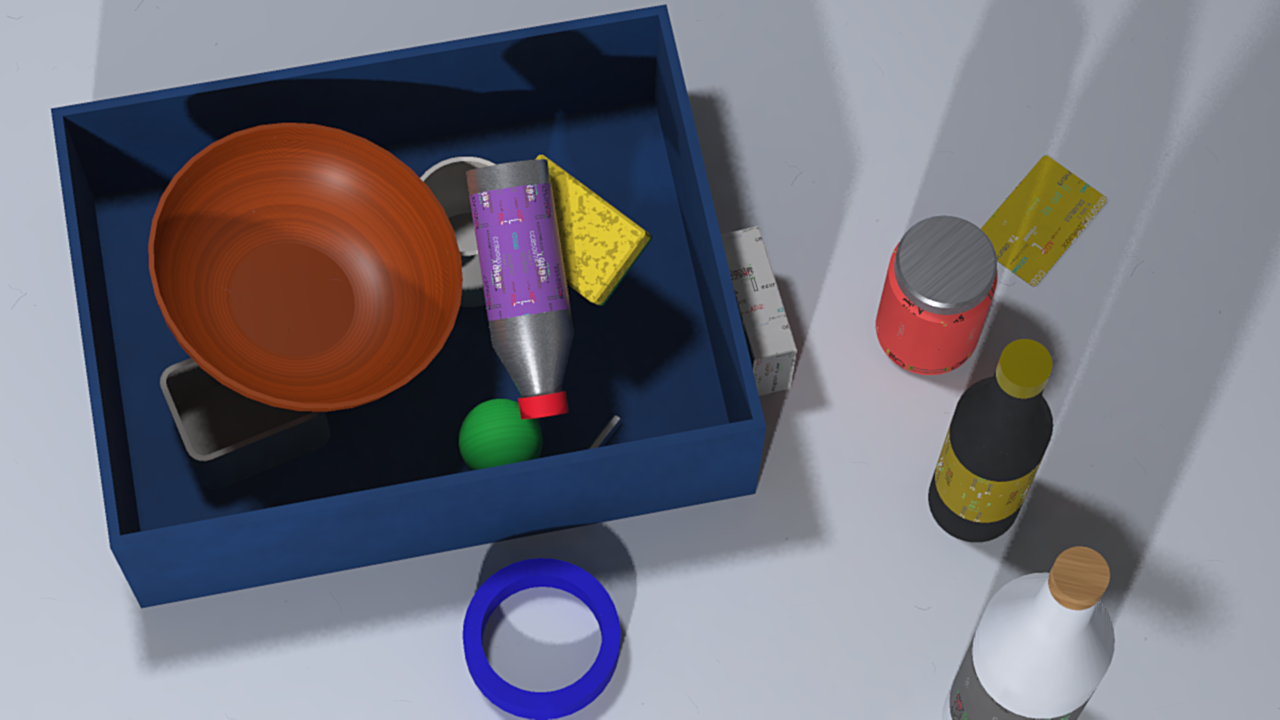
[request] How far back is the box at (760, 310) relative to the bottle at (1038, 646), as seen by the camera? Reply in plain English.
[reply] 0.25 metres more distance.
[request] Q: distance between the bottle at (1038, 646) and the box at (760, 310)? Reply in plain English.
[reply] ~0.34 metres
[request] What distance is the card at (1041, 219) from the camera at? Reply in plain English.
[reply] The depth is 1.84 metres.
